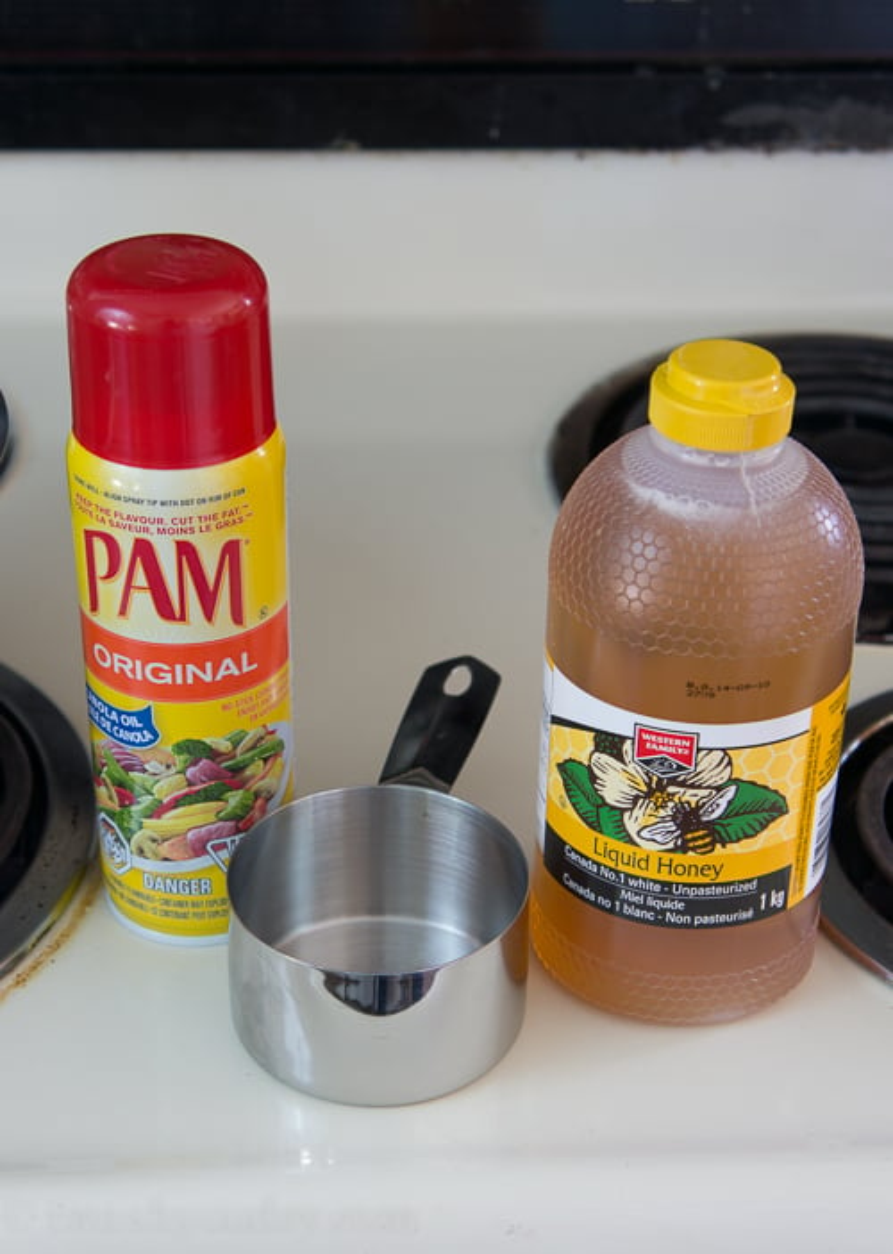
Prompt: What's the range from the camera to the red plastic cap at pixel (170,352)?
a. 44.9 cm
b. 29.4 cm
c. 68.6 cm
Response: c

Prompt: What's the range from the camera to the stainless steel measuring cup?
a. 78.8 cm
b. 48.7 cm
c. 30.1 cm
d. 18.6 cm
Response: a

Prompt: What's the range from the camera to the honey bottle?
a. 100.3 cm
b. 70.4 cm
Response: b

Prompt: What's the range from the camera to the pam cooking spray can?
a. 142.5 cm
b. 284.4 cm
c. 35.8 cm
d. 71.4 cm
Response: d

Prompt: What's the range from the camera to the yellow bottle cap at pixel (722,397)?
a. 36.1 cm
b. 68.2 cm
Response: b

